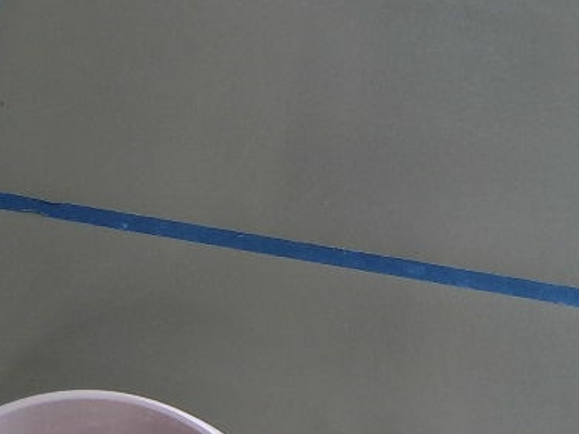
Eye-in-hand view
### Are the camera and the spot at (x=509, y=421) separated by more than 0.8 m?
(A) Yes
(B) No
B

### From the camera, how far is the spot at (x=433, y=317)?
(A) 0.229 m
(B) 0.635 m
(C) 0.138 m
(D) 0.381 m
D

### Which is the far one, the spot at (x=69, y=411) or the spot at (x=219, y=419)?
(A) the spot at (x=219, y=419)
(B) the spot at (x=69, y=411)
A

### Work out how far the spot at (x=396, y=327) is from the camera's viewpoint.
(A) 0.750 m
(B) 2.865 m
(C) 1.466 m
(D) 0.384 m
D

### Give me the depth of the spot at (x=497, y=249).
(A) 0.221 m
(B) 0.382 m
B

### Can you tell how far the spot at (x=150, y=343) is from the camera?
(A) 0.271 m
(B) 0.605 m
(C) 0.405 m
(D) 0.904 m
C

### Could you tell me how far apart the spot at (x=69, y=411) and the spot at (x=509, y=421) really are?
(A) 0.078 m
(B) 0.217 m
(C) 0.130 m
B

